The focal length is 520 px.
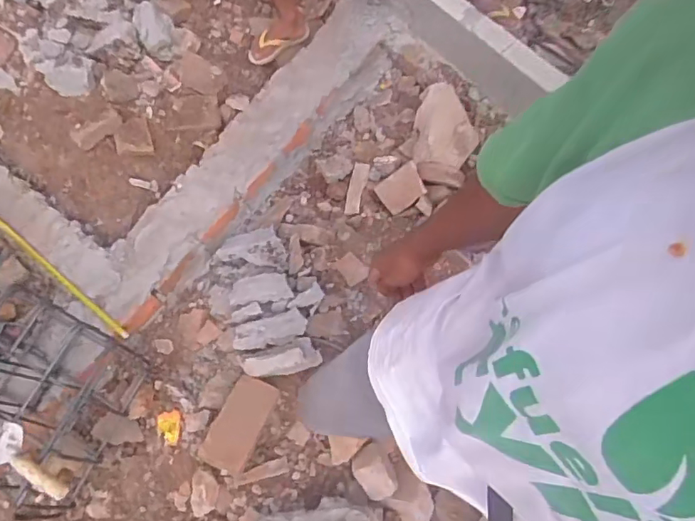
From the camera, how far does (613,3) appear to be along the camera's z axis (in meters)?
1.771

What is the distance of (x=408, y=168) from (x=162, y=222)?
0.690 metres

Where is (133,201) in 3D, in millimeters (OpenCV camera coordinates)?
(-657, -182, 1551)

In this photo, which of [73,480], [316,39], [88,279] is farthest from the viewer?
[316,39]

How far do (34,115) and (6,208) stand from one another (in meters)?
0.302

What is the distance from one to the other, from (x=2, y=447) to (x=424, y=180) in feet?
3.806

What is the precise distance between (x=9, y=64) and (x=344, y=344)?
139.7 centimetres

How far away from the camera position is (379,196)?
4.683 ft

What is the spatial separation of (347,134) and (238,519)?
1.098 m

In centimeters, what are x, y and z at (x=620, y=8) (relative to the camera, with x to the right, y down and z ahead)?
(89.8, -83.1, 177.4)

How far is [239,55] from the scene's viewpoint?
1722mm

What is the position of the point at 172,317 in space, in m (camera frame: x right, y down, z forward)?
(-0.478, 0.157, 1.388)

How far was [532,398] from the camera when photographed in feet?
0.968

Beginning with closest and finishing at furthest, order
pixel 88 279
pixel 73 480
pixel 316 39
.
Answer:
pixel 73 480, pixel 88 279, pixel 316 39

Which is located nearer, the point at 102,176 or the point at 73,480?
the point at 73,480

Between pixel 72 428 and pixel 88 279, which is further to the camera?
pixel 88 279

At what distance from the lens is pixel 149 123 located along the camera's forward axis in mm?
1537

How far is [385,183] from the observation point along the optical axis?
1403 mm

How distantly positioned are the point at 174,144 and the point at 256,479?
3.287 ft

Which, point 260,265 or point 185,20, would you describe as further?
point 185,20

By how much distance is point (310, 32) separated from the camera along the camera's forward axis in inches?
67.20

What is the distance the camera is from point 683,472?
22.2 centimetres

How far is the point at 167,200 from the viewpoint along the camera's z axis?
4.764 ft
